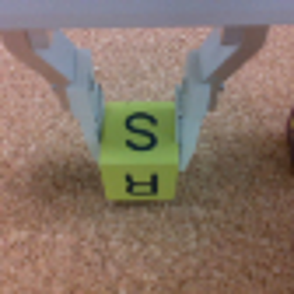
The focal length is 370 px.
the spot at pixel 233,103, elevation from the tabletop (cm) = 0
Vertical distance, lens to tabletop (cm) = 16
